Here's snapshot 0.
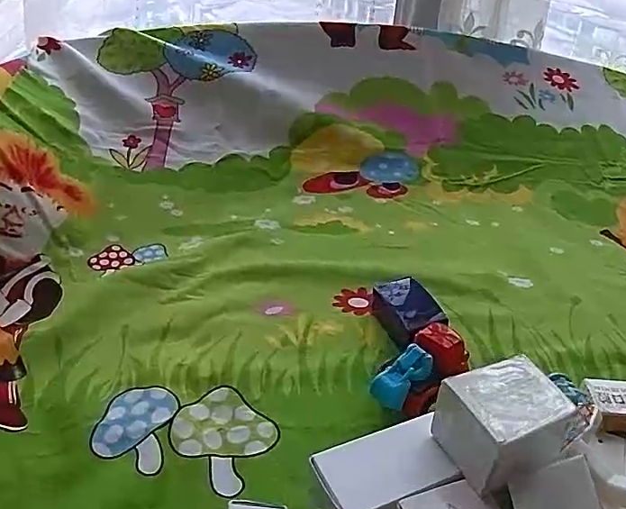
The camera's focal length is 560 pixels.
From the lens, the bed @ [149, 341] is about 13.4 in away.
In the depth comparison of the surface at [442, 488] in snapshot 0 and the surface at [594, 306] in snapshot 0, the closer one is the surface at [442, 488] in snapshot 0.
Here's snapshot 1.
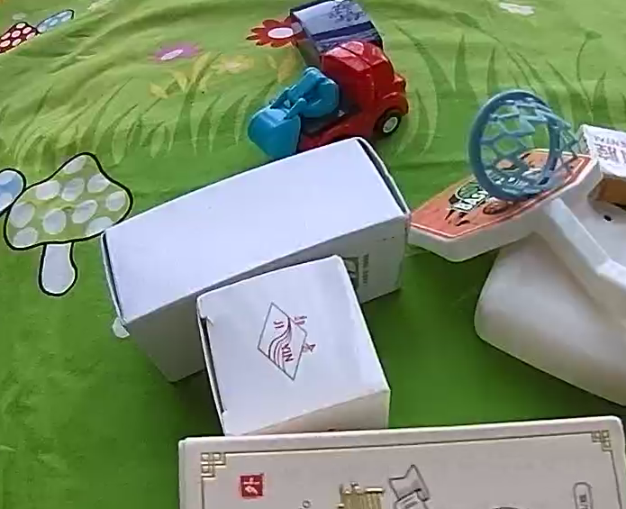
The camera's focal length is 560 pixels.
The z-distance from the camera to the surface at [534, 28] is 10.8 in.
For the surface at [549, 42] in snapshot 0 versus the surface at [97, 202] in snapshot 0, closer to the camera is the surface at [97, 202] in snapshot 0.
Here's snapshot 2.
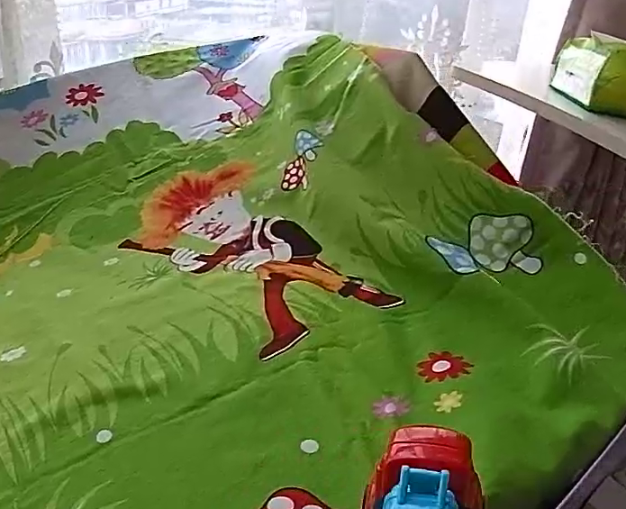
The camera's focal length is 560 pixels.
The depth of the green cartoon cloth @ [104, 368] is 13.8 in.
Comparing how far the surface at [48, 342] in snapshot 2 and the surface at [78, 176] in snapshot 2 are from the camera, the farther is the surface at [78, 176] in snapshot 2.
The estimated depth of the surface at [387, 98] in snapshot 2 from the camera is 19.3 in.
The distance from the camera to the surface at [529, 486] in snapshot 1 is 3.9 in.
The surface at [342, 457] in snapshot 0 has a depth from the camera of 8.7 in.
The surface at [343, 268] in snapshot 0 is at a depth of 16.3 in.
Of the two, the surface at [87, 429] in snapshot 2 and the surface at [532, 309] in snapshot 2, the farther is the surface at [532, 309] in snapshot 2.
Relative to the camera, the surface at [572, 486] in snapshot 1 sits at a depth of 3.9 in.
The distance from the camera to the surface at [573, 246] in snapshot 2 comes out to 16.4 in.
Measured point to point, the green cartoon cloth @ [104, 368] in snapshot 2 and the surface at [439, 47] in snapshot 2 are 25.9 in apart.
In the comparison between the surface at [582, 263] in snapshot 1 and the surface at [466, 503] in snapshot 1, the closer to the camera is the surface at [466, 503] in snapshot 1.
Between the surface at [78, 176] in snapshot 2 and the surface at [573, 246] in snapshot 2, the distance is 18.8 in.
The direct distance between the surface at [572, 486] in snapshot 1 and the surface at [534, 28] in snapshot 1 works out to 10.1 in.
